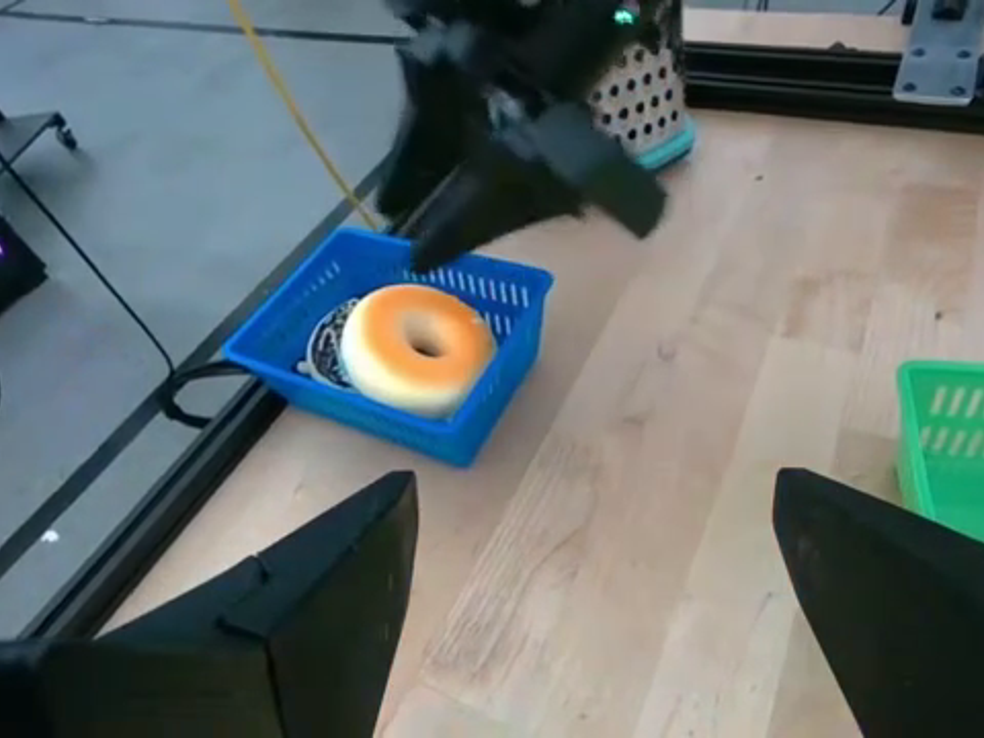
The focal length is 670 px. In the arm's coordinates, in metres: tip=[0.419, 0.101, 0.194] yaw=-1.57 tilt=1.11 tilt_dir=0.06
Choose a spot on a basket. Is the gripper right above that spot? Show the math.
Basket: pixel (482, 400)
Going straight down, the gripper lands: below the picture
Offset right in the picture ≈ -0.053 m
Offset up in the picture ≈ 0.156 m
Picture right, in the arm's axes = (cos(yaw), sin(yaw)) = (cos(-1.57), sin(-1.57)) = (0.001, -1.000)
Picture up, in the arm's axes = (-sin(yaw), cos(yaw)) = (1.000, 0.001)
Move = offset right × picture right + offset up × picture up = -0.053 × (0.001, -1.000) + 0.156 × (1.000, 0.001) = (0.156, 0.053) m
Goal = tip + move = (0.419, 0.101) + (0.156, 0.053) = (0.575, 0.154) m
Distance to move = √(0.156² + 0.053²) = 0.165 m
Lined up (within 0.02 m)? 0.165 ≥ 0.02, so no
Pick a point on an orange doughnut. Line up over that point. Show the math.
Orange doughnut: pixel (415, 343)
Going straight down, the gripper lands: below the picture
Offset right in the picture ≈ -0.089 m
Offset up in the picture ≈ 0.192 m
Picture right, in the arm's axes = (cos(yaw), sin(yaw)) = (cos(-1.57), sin(-1.57)) = (0.001, -1.000)
Picture up, in the arm's axes = (-sin(yaw), cos(yaw)) = (1.000, 0.001)
Move = offset right × picture right + offset up × picture up = -0.089 × (0.001, -1.000) + 0.192 × (1.000, 0.001) = (0.192, 0.089) m
Goal = tip + move = (0.419, 0.101) + (0.192, 0.089) = (0.611, 0.190) m
Distance to move = √(0.192² + 0.089²) = 0.212 m
Lined up already (within 0.02 m)? 0.212 ≥ 0.02, so no
